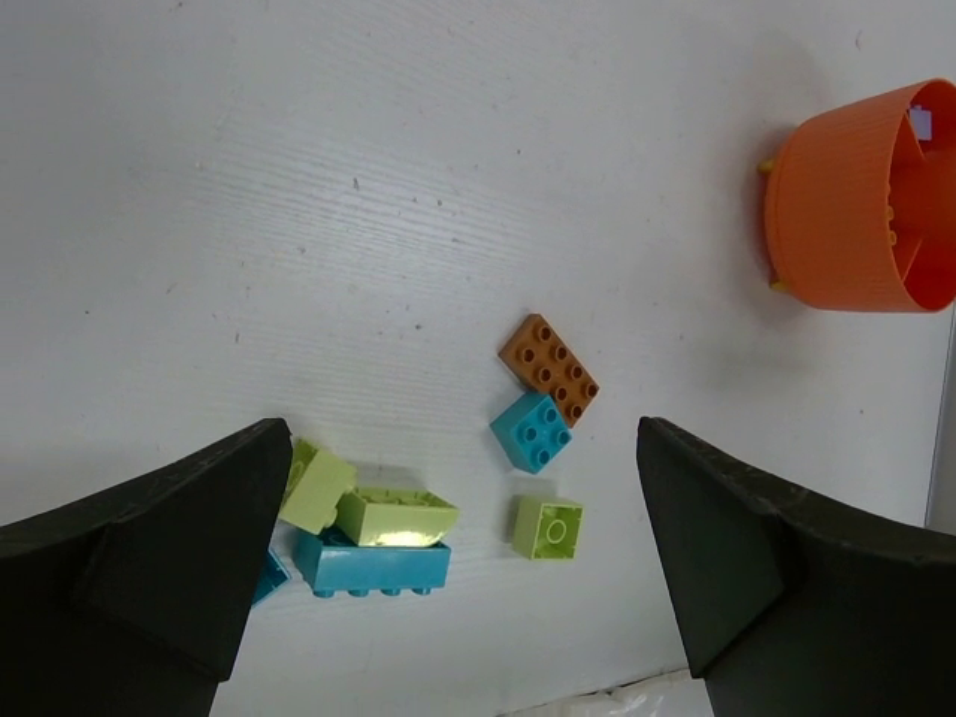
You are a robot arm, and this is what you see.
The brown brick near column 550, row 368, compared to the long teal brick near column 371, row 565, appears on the right side in the image.
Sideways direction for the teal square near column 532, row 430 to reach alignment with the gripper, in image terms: left.
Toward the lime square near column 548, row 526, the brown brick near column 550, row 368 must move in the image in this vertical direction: down.
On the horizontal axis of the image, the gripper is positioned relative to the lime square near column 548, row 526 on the left.
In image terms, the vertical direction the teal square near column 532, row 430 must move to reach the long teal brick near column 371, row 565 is down.
